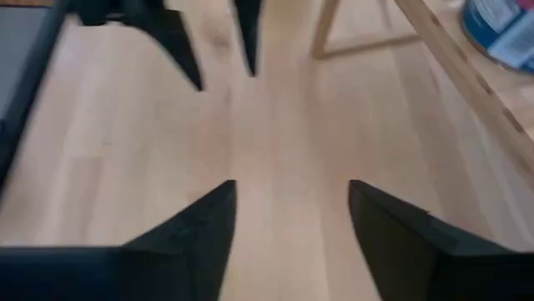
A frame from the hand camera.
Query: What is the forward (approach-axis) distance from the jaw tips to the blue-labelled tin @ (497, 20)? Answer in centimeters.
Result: about 9.0 centimeters
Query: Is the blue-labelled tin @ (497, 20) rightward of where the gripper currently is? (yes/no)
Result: yes
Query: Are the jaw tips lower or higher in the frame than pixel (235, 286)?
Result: higher
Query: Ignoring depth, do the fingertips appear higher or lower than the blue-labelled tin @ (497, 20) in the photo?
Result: lower
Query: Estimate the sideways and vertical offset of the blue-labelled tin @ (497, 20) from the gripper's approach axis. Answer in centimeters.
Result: 13.3 centimeters right, then 7.2 centimeters up
